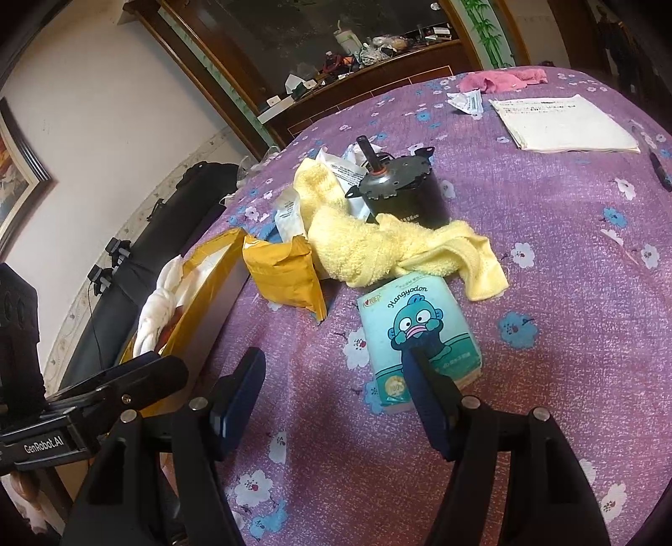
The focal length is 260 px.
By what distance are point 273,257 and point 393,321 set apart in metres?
0.095

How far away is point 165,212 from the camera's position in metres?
1.168

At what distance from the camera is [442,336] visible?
118 mm

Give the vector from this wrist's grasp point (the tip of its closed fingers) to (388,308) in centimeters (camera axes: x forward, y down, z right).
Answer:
(1.8, -2.2, 3.0)

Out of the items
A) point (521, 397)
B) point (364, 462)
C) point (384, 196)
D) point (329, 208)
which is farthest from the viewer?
point (329, 208)

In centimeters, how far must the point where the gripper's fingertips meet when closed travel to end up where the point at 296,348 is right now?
6.5

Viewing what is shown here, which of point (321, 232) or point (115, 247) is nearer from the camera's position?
point (321, 232)

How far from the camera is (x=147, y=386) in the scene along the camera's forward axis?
0.091 meters

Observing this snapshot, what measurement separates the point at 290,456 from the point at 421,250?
5.85 inches

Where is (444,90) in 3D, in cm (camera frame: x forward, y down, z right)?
(41.4, -42.5, 24.2)

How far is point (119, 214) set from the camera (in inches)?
41.68

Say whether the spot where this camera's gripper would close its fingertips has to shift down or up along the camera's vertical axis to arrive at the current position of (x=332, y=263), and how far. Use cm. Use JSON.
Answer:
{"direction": "up", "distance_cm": 4.9}

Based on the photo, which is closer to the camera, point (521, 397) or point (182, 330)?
point (521, 397)

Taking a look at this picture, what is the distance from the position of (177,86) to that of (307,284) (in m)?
2.082

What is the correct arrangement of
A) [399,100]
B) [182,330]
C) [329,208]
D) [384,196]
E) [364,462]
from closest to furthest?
[364,462]
[384,196]
[329,208]
[182,330]
[399,100]

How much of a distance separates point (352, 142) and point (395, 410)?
44.9cm

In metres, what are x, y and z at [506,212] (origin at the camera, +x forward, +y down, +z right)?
(0.156, -0.052, 0.127)

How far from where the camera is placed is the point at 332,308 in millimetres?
191

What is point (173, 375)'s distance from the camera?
10.7cm

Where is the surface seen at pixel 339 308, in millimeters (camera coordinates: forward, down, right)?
(187, 19, 3)

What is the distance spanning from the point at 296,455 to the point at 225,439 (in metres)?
0.083

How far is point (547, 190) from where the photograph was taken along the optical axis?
14.4 cm

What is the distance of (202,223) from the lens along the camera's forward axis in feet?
4.116

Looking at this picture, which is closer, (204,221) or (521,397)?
(521,397)

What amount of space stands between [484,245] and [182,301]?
1.382 feet

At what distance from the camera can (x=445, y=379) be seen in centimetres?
8.7

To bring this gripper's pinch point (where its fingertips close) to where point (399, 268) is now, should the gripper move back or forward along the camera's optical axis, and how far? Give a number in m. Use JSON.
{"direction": "forward", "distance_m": 0.030}
